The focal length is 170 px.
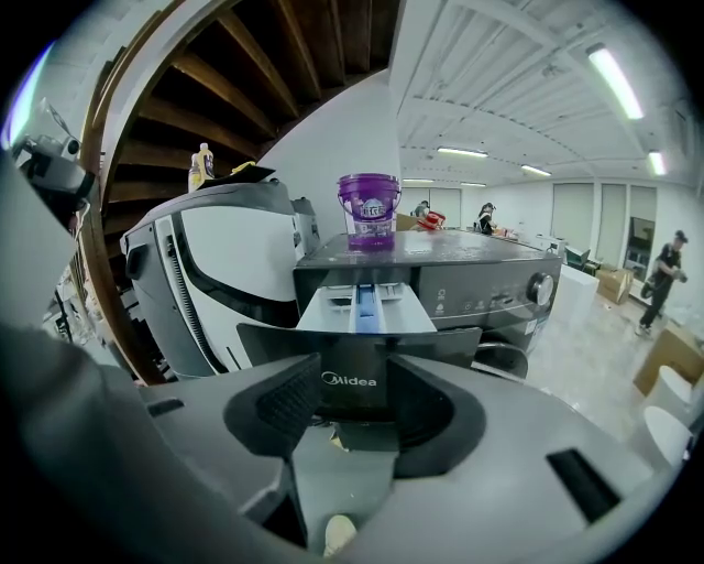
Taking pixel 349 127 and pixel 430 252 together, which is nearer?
pixel 430 252

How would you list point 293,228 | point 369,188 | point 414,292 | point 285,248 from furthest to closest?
point 293,228, point 285,248, point 369,188, point 414,292

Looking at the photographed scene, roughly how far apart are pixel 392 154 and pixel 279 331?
190.4cm

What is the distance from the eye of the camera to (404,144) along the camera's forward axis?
3208 millimetres

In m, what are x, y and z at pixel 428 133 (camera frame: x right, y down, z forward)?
(1.519, -2.986, 2.630)

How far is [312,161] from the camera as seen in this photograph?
140.1 centimetres

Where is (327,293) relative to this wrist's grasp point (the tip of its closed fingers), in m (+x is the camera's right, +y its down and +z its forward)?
(-0.038, -0.028, 0.159)

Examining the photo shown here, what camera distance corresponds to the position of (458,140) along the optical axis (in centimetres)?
264.9

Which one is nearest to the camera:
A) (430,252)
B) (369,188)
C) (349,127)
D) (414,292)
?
(414,292)

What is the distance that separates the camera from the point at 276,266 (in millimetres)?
477

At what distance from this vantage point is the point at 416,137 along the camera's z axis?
9.267ft

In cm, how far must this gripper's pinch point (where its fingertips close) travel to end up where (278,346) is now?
5.3

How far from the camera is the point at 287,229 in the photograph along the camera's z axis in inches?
21.45

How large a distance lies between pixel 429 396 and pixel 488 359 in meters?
0.314

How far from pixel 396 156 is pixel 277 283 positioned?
171.8cm

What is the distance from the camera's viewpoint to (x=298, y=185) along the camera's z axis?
57.56 inches

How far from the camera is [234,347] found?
44.2 cm

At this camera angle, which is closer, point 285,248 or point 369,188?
point 369,188

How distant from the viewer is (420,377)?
0.067m

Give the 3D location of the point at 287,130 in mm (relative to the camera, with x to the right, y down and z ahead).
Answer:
(-664, -1457, 1253)

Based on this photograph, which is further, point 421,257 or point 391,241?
point 391,241

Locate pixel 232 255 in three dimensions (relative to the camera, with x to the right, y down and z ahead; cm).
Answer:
(-33.3, -6.3, 39.1)

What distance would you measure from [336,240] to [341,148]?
1.416 meters

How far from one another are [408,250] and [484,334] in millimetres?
225

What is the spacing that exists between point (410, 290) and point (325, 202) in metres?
1.542

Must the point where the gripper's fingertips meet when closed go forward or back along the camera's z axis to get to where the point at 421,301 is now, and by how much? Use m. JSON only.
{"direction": "forward", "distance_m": 0.146}

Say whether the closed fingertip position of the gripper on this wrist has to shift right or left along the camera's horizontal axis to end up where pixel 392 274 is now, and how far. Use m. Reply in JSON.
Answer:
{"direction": "right", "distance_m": 0.063}
